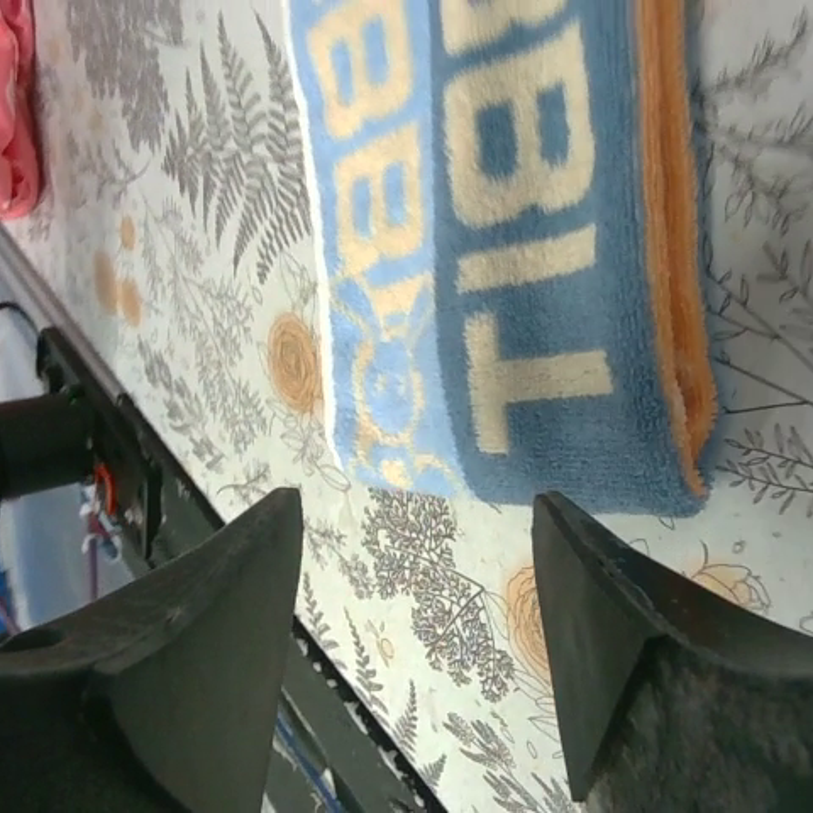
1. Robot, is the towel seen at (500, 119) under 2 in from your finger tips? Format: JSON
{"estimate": false}
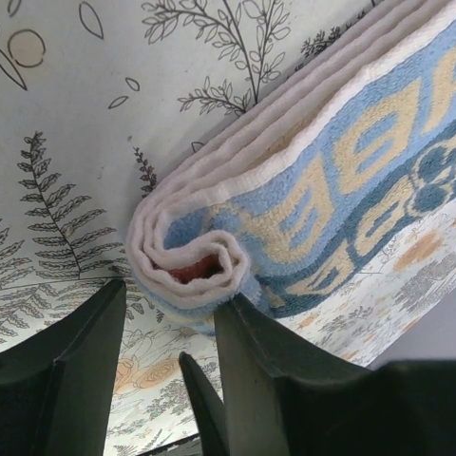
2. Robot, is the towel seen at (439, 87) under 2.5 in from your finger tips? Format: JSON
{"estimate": false}
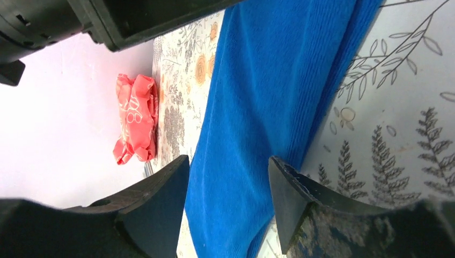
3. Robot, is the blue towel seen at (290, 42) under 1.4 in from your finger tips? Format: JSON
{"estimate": false}
